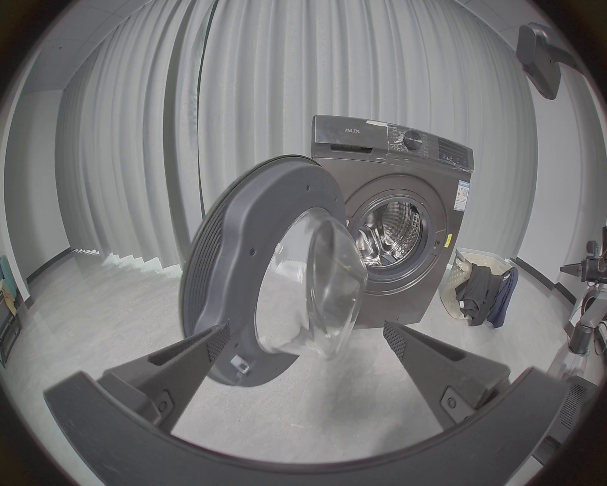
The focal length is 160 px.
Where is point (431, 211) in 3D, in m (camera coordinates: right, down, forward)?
(0.449, -0.107, 0.482)

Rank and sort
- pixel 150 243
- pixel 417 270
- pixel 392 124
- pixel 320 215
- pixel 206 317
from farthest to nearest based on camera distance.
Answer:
pixel 150 243 > pixel 417 270 > pixel 392 124 > pixel 320 215 > pixel 206 317

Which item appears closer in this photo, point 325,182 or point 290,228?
point 290,228

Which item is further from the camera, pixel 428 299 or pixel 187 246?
pixel 187 246

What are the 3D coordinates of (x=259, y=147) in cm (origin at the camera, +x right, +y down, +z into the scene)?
(-27.0, -58.4, 91.3)

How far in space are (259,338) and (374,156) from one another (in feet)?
1.690

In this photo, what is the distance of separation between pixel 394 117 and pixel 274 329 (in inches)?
48.30

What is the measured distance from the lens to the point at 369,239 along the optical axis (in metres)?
0.838

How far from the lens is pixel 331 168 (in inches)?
17.56

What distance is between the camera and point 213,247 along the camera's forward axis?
15.9 centimetres

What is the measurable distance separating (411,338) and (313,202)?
22.9cm

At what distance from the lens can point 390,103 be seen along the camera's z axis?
0.760m

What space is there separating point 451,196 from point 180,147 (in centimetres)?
146.5

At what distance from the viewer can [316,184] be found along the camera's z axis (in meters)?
0.261

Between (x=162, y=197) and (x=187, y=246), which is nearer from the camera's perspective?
(x=162, y=197)

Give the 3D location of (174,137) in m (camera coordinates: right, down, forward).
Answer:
(-0.847, -0.696, 0.795)

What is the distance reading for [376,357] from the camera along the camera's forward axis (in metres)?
0.578

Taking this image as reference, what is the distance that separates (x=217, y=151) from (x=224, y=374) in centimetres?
115.4

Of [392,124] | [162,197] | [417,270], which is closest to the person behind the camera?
[392,124]

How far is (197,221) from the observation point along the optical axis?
1069mm

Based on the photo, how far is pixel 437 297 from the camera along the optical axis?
88.1 centimetres

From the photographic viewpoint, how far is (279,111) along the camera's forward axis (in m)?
0.835

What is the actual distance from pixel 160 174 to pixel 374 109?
137.7 centimetres
